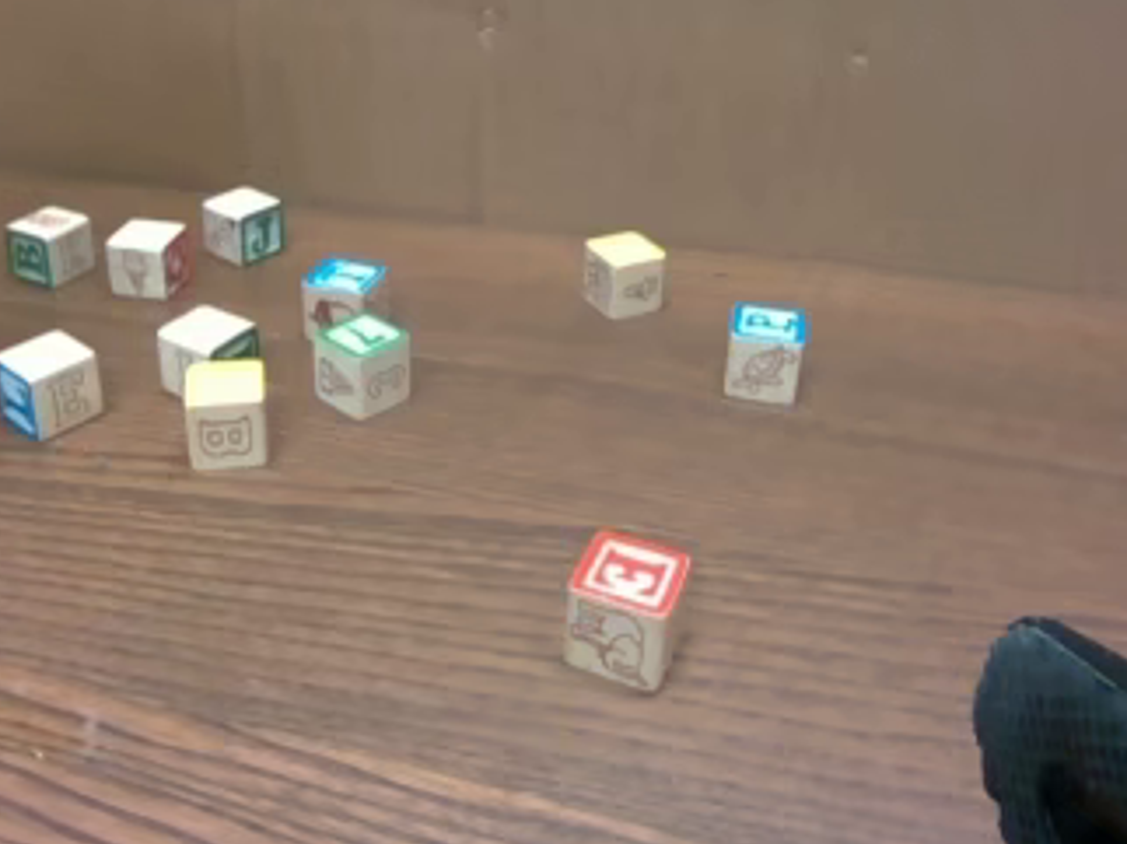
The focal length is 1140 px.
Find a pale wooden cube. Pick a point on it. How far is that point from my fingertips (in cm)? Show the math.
Where the fingertips would meet: at (435, 671), depth ≈ 9.5 cm
Pale wooden cube: at (631, 576), depth ≈ 33.5 cm
Ahead = object depth − fingertip depth = 33.5 − 9.5 = 24.0 cm
Right of the fingertips ≈ 5.7 cm
Down from the fingertips ≈ 6.0 cm
Straight-line distance = √(ahead² + right² + down²) = √(24.0² + 5.7² + 6.0²) = 25.4 cm
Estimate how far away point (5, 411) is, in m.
0.460
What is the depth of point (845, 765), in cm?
31.1
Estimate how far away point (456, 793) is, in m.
0.302
